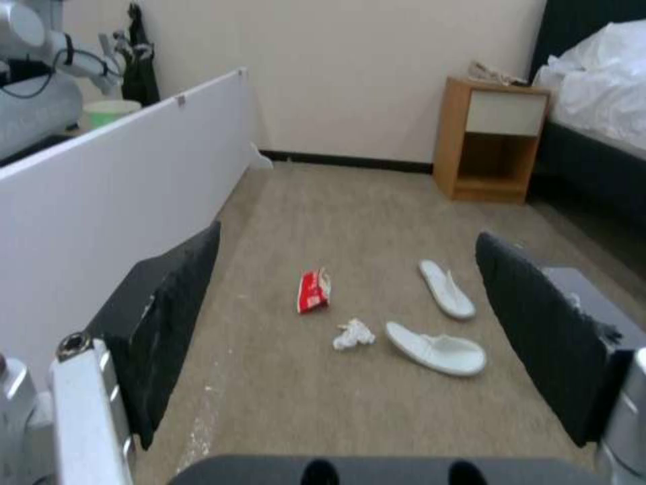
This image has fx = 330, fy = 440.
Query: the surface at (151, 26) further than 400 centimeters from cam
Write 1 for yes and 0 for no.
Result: 0
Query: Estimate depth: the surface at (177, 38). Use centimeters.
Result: about 181.6 centimeters
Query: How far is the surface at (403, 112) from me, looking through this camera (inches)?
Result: about 74.2 inches
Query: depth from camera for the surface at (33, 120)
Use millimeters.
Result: about 1021 millimeters
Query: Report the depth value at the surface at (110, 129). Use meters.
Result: about 0.706 meters
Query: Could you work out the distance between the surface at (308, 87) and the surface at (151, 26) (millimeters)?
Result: about 902 millimeters
